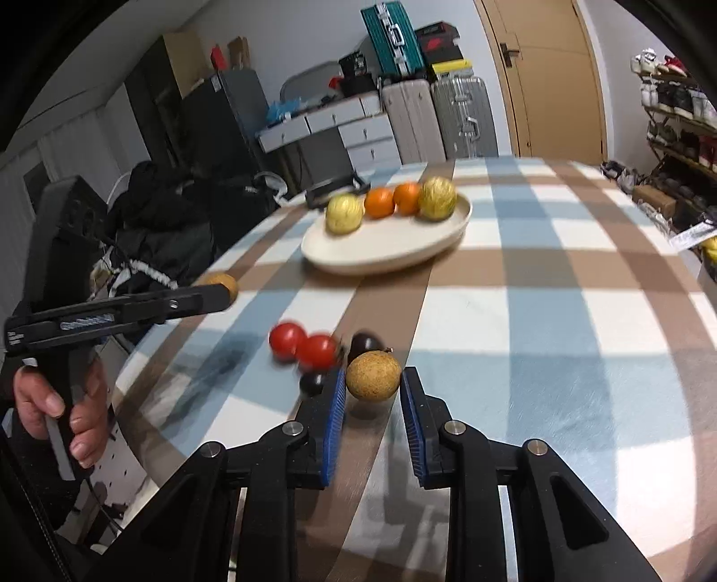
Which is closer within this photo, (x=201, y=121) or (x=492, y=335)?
(x=492, y=335)

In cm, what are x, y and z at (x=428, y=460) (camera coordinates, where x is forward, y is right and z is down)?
(6.5, 1.5, 4.0)

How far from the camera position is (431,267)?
241mm

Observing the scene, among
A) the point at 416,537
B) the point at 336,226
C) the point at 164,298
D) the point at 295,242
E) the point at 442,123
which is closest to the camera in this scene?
the point at 416,537

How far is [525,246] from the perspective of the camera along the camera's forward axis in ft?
0.747

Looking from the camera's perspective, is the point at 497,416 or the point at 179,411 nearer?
the point at 497,416

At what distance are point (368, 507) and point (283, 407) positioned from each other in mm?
90

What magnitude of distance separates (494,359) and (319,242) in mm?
248

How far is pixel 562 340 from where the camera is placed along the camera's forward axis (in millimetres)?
145

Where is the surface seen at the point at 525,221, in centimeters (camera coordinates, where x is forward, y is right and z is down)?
(26.3, 17.4, -10.0)

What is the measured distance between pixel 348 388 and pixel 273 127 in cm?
210.2

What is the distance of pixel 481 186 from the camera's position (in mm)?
368

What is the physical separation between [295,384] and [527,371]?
15.2 cm

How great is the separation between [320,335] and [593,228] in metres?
0.301

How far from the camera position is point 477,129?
1.317 metres

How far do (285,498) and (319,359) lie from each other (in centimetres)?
12.0

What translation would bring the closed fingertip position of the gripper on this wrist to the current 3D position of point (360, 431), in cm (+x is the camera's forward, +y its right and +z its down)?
(1.5, -0.7, 3.2)

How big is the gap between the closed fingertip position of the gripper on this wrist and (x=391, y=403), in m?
0.031

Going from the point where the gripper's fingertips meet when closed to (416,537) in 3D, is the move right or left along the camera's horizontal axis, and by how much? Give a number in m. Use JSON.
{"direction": "right", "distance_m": 0.019}

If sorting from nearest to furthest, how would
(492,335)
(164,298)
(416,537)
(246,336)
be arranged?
(416,537), (164,298), (492,335), (246,336)

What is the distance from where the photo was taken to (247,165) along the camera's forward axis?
1.759 meters

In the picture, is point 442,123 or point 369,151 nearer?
point 442,123

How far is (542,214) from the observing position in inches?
10.48

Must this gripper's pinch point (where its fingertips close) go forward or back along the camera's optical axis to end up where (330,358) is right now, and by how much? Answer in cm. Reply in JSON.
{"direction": "forward", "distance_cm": 3.8}

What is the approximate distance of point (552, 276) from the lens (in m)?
0.190

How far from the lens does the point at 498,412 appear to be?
0.420ft

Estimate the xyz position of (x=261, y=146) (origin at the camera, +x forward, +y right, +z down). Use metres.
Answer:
(1.686, -0.829, -1.236)
